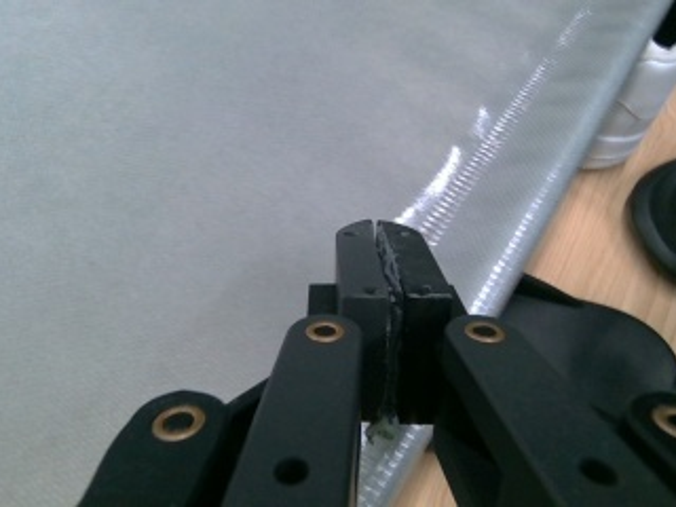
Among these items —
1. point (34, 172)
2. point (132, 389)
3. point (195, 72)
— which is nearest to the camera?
point (132, 389)

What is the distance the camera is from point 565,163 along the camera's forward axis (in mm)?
131

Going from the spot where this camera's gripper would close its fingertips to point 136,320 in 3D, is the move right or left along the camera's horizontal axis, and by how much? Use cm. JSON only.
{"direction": "left", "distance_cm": 5.8}

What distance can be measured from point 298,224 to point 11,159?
0.282ft

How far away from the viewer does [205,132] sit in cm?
14.0

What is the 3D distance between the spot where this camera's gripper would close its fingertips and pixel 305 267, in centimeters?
1.7

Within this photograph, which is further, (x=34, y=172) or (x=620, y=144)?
(x=620, y=144)

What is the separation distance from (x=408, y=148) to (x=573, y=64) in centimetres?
7.0

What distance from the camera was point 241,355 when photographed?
105 millimetres

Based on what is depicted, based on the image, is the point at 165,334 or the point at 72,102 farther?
the point at 72,102

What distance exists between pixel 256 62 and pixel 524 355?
0.131m

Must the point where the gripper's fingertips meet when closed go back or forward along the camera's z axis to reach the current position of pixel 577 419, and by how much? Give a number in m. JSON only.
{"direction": "back", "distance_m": 0.056}

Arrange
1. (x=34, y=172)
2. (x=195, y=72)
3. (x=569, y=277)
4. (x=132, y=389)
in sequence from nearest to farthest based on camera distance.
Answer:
1. (x=132, y=389)
2. (x=34, y=172)
3. (x=195, y=72)
4. (x=569, y=277)

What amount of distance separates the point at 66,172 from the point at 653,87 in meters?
0.367

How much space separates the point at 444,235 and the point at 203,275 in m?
0.064

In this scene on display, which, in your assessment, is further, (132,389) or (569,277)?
(569,277)

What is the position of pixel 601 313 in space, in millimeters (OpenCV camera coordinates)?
(173, 40, 303)

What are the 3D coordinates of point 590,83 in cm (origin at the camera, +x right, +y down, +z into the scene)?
(8.2, -5.5, 15.0)

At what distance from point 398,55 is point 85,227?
0.115 m

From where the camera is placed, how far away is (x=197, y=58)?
154mm

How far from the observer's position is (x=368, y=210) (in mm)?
131

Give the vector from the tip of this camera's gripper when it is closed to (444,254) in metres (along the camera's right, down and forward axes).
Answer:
(0.020, -0.002, 0.007)

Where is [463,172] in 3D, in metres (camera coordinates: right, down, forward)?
(0.037, -0.024, 0.136)

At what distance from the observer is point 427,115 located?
5.85 inches

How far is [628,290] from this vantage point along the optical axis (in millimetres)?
341

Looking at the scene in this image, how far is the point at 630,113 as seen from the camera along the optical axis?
1.101 ft

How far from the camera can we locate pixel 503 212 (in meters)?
0.123
